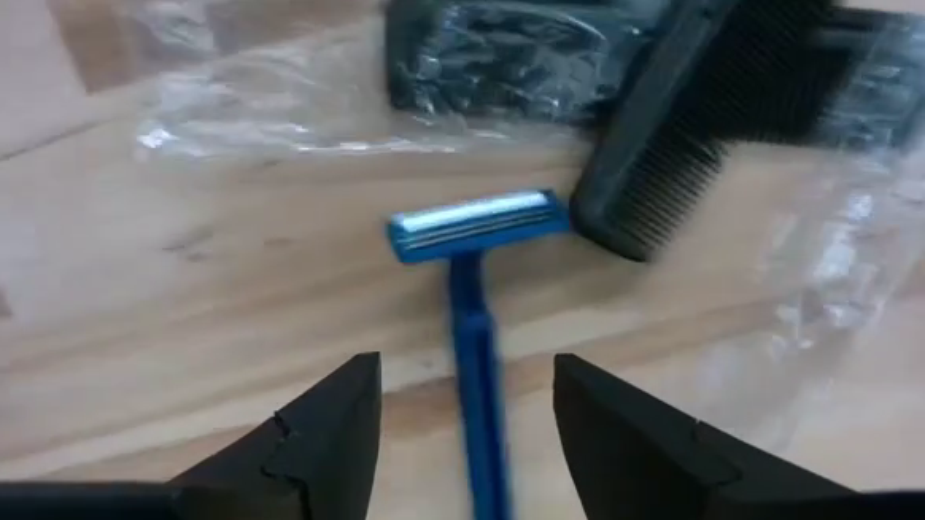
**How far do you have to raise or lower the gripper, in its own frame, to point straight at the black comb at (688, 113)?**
5 cm up

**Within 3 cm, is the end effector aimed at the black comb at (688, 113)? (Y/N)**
N

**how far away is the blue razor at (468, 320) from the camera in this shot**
Around 12 cm

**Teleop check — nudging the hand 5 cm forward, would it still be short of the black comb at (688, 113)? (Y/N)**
N

